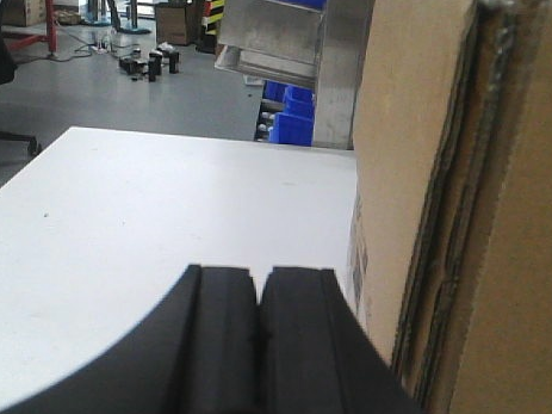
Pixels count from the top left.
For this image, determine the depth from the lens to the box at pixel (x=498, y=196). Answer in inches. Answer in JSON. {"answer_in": 5.8}
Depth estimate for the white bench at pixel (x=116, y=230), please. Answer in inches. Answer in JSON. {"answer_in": 21.0}
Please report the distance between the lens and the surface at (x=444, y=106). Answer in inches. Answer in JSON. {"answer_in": 6.1}
